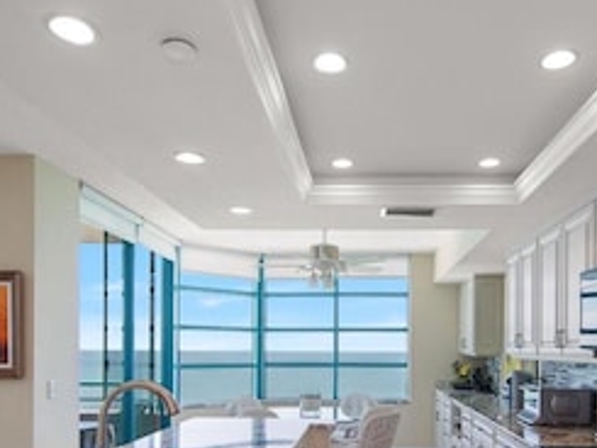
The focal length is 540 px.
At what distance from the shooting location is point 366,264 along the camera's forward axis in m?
7.15

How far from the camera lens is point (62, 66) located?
2.12 meters

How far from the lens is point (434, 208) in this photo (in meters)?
3.67

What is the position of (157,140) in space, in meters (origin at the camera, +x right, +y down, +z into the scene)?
(-0.65, -0.35, 2.76)

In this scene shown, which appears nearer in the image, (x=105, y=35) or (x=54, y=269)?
(x=105, y=35)

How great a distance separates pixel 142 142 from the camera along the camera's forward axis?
279cm

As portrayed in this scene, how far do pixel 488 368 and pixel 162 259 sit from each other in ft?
13.0

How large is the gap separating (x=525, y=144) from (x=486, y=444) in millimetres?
2184

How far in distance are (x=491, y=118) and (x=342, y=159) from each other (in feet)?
3.11

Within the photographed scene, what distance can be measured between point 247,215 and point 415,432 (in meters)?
3.98

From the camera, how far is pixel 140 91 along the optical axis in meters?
2.27

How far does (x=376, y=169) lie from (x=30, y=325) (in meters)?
2.43

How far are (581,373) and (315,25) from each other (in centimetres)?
311

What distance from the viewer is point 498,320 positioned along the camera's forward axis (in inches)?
225

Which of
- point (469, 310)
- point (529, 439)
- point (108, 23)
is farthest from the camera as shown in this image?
point (469, 310)

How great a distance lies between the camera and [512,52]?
2.17 metres

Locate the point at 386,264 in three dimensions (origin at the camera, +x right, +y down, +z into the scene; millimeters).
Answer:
(1200, 615, 7123)

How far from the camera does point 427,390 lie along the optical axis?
6.52 m

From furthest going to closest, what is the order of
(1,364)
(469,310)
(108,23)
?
(469,310), (1,364), (108,23)

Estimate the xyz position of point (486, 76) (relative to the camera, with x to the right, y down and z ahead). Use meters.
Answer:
(0.79, -0.57, 2.36)

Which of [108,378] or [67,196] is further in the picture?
[108,378]

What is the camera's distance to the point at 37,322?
3576 millimetres

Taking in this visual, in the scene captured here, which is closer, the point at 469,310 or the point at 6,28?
the point at 6,28
